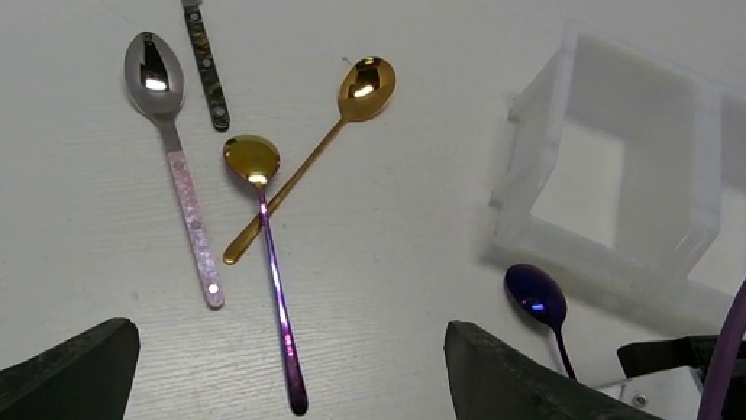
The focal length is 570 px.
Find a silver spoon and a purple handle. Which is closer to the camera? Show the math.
Silver spoon: at (154, 76), depth ≈ 40.6 cm
Purple handle: at (293, 365), depth ≈ 36.7 cm
Depths: 36.7 < 40.6
Closer to the camera: purple handle
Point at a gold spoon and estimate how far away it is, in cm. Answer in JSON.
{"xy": [370, 83], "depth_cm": 44.0}
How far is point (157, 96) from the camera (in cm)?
40.6
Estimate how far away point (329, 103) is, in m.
0.453
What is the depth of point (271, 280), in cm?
38.8
